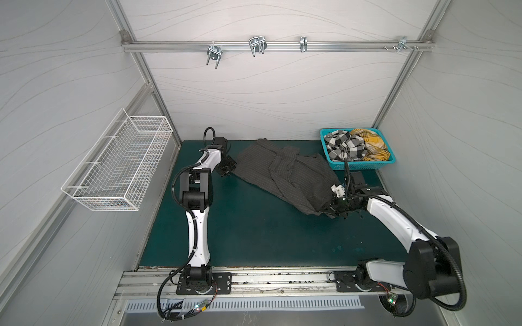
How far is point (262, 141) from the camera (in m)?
1.243
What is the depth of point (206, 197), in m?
0.625
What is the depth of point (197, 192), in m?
0.627
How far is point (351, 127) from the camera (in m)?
1.166
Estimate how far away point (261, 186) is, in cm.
102.4
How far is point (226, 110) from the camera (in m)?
1.105
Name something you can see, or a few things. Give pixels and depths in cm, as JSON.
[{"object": "black white checked shirt", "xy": [342, 145], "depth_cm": 111.7}]
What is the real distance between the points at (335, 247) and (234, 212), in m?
0.468
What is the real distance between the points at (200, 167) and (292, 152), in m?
0.617
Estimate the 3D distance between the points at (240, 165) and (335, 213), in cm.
56.2
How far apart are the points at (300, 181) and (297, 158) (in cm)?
13.9
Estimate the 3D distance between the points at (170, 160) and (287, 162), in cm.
70.1
